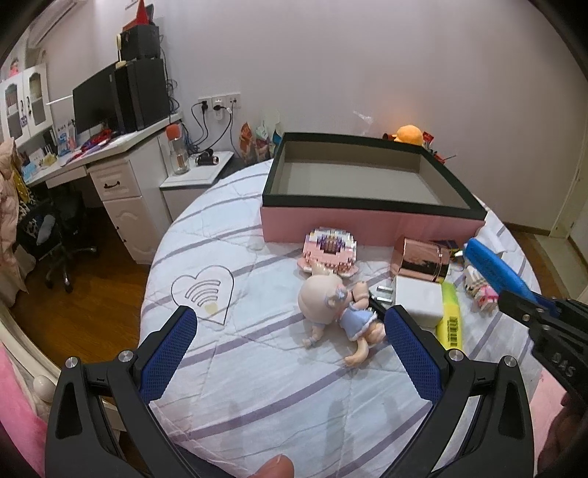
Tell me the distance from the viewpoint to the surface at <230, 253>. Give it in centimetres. 24
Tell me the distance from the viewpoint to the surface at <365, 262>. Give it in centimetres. 23
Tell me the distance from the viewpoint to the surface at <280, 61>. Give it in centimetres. 88
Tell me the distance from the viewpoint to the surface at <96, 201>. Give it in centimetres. 157
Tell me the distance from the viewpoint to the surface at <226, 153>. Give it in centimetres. 120
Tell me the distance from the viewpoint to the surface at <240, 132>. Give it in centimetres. 105
